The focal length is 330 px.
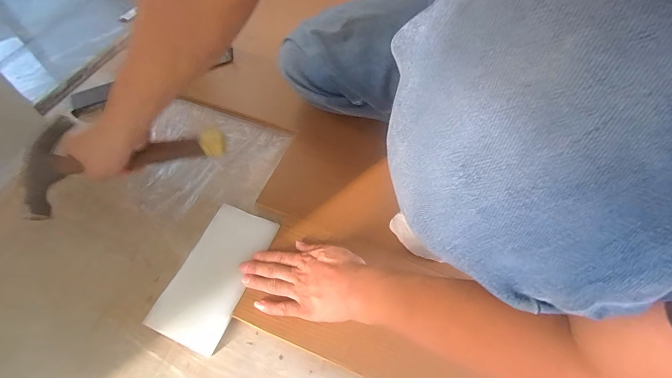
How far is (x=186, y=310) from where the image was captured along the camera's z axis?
44.2 cm

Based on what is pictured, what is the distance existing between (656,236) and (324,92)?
48.1cm

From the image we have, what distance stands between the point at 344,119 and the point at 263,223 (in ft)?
0.993

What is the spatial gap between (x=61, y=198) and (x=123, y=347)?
0.977 feet

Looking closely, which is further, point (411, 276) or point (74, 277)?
point (74, 277)

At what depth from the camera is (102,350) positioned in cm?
42.9

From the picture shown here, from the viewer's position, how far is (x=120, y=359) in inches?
16.87

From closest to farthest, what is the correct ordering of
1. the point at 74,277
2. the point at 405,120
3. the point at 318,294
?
the point at 405,120, the point at 318,294, the point at 74,277

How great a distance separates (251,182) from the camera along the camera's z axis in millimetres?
581

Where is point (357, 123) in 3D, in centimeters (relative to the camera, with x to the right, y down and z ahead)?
(4.6, -14.0, 71.7)

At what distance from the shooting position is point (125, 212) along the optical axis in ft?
1.797

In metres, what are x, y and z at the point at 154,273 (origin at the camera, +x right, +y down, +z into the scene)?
(-0.270, 0.126, 0.489)

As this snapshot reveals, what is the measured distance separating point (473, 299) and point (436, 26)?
0.737ft

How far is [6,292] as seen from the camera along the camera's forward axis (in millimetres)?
477

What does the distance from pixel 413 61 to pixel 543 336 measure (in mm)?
189

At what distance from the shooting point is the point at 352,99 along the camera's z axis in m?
0.531

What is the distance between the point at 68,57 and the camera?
77.5 centimetres

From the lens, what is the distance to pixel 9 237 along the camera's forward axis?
1.718ft

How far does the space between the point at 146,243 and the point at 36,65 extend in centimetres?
57.9

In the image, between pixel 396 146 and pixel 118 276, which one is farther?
pixel 118 276

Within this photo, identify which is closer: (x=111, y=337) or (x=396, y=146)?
(x=396, y=146)

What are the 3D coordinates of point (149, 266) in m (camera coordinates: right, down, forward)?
(-0.280, 0.117, 0.494)

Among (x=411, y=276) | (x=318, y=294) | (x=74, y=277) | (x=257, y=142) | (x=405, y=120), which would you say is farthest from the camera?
(x=257, y=142)
